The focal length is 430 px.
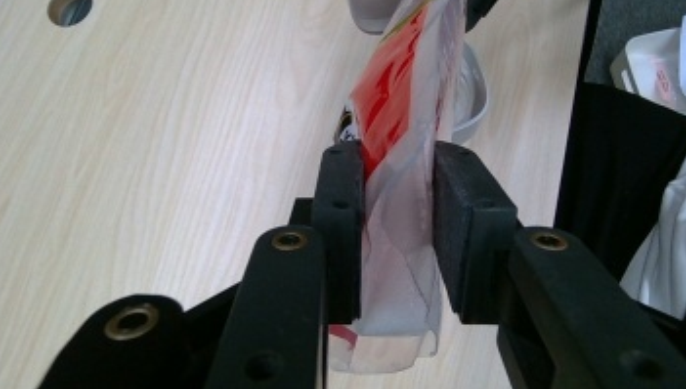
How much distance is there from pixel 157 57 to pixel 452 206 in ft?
1.380

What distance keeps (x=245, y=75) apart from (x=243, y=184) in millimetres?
109

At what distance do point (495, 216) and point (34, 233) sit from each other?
0.448 metres

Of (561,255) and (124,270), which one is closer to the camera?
(561,255)

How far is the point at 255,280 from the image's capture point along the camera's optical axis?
0.068 m

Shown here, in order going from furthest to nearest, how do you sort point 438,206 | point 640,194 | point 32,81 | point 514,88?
point 32,81, point 640,194, point 514,88, point 438,206

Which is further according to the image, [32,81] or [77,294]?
[32,81]

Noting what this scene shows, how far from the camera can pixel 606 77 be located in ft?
3.242

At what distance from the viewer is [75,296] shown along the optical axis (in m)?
0.385

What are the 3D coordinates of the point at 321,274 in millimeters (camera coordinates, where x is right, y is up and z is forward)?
(-3, -13, 70)

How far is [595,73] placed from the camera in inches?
39.16

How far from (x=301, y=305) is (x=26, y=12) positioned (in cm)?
55.5

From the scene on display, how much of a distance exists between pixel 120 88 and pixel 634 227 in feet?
1.702

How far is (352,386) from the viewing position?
1.115 ft

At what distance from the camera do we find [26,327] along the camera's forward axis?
38.5cm

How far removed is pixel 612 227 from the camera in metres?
0.398

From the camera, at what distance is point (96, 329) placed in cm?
6.1

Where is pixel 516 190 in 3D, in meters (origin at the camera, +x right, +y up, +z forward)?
(0.149, 0.003, 0.354)

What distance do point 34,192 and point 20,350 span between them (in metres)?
0.139

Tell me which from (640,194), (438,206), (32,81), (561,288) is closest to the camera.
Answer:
(561,288)

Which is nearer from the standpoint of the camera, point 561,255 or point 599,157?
point 561,255

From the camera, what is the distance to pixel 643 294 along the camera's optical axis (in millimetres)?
352

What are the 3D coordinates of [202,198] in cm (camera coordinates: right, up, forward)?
(-12.5, -0.3, 39.0)
